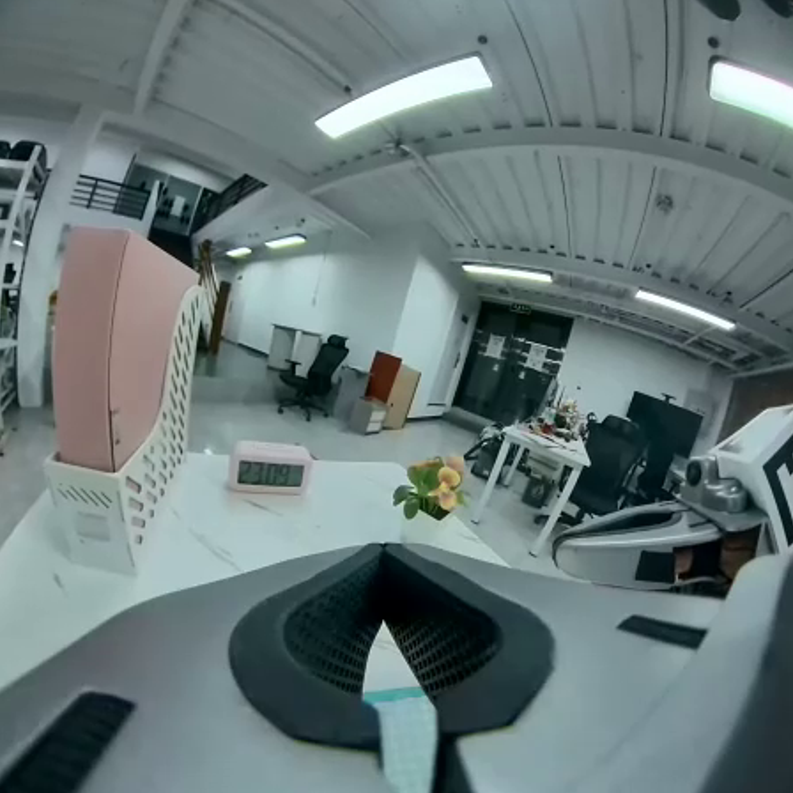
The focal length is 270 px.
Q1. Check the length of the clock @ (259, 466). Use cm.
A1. 13.0 centimetres.

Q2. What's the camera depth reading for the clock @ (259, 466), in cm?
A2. 40.5 centimetres.

